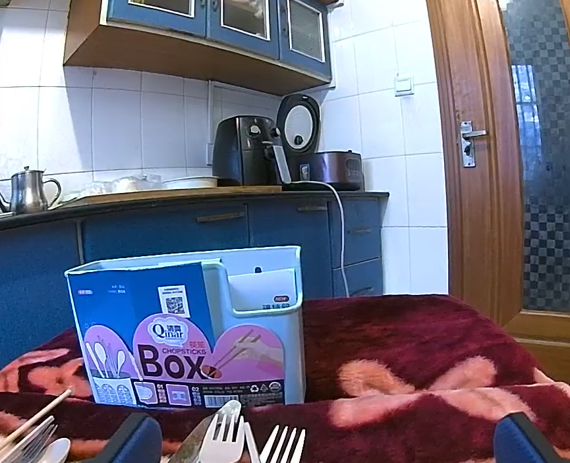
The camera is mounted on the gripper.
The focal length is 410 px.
Where along the depth axis is pixel (x=533, y=291), counting from the camera?
a. 1.3 m
b. 2.0 m
c. 0.8 m
Answer: a. 1.3 m
How far off is pixel (x=382, y=178) from whoever took this picture?
a. 3.1 m
b. 1.7 m
Answer: b. 1.7 m
Check which of pixel (x=157, y=103) and pixel (x=334, y=406) is farther from the camera.
a. pixel (x=334, y=406)
b. pixel (x=157, y=103)
Answer: b. pixel (x=157, y=103)
distance camera pixel (x=246, y=346)
a. 0.1 m
b. 0.3 m
Answer: b. 0.3 m
How far away does pixel (x=200, y=400) sit from the point where this was shot?
a. 0.3 m
b. 0.6 m
Answer: a. 0.3 m
What's the distance from my viewpoint to pixel (x=557, y=341)?
a. 4.3 m
b. 2.3 m
c. 1.2 m
Answer: c. 1.2 m
